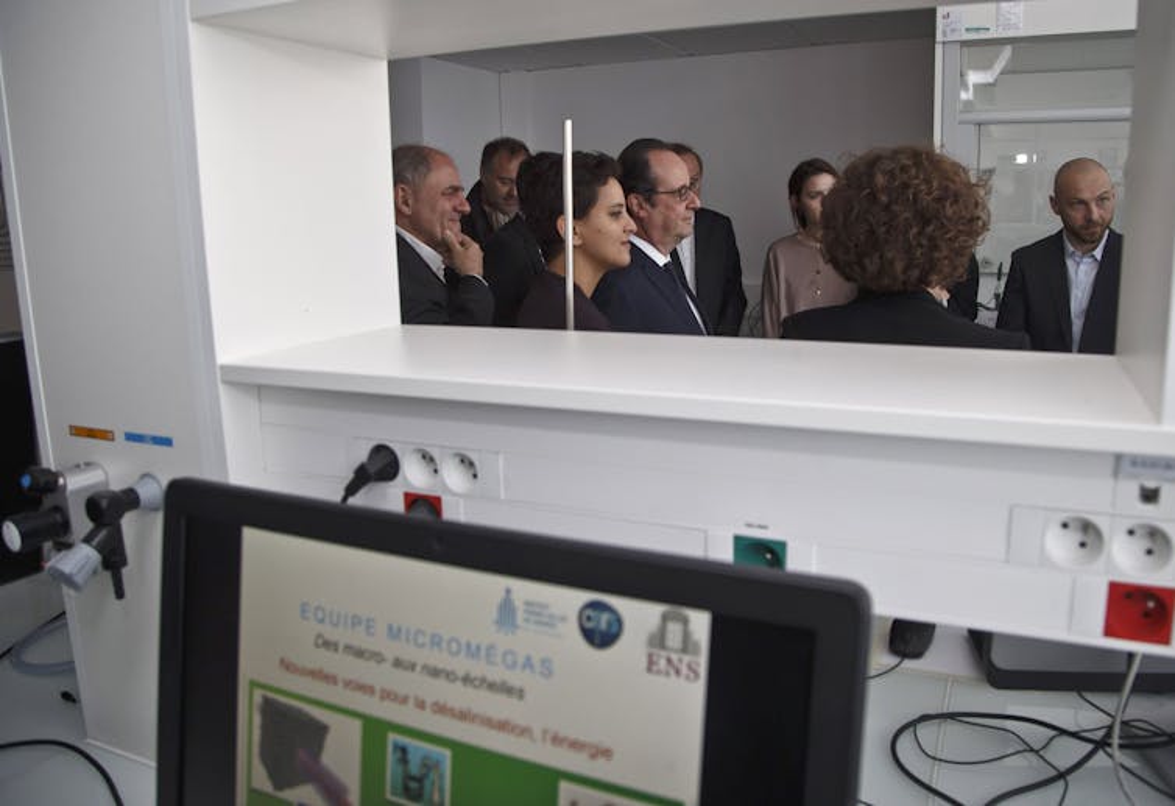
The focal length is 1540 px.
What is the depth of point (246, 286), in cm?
210.5
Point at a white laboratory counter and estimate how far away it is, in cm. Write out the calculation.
Location: (742, 381)
Endpoints: (220, 365), (1171, 435)
Size in the image = √((1171 - 220)² + (435 - 365)²) = 954 px
Real size ≈ 118.8 cm
Distance = focal length · real size / size in the image = 1540 · 118.8 / 954 = 191.8 cm
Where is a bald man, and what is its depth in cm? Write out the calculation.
Location: (1069, 268)
Endpoints: (1052, 351), (1093, 159)
Size in the image = √((1093 - 1052)² + (351 - 159)²) = 196 px
Real size ≈ 56.5 cm
Distance = focal length · real size / size in the image = 1540 · 56.5 / 196 = 443.9 cm
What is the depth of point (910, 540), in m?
1.81
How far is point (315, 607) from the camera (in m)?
1.64
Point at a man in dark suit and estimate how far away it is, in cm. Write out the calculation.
Location: (653, 247)
Endpoints: (652, 332), (656, 141)
Size in the image = √((656 - 652)² + (332 - 141)²) = 191 px
Real size ≈ 48.9 cm
Distance = focal length · real size / size in the image = 1540 · 48.9 / 191 = 394.3 cm
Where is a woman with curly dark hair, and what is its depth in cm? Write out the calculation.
Location: (901, 251)
Endpoints: (892, 342), (910, 145)
Size in the image = √((910 - 892)² + (342 - 145)²) = 198 px
Real size ≈ 36.9 cm
Distance = focal length · real size / size in the image = 1540 · 36.9 / 198 = 287.0 cm
